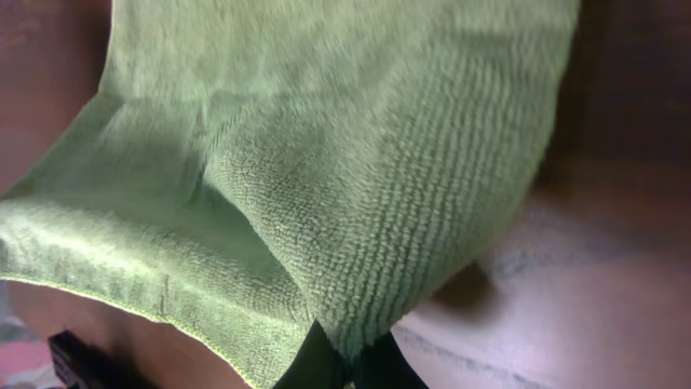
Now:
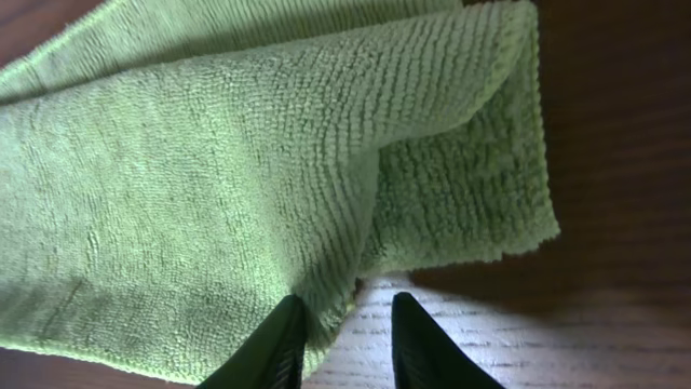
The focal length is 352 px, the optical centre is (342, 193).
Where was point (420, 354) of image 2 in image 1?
on the gripper
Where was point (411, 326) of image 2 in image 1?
on the gripper
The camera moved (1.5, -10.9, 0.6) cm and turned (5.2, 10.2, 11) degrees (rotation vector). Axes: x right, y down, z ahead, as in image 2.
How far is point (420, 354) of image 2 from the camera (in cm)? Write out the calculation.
In image 1: it moves with the camera, so can't triangulate
Depth ≈ 6.5 cm
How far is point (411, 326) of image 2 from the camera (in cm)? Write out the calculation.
In image 1: it moves with the camera, so can't triangulate
Depth ≈ 7.4 cm
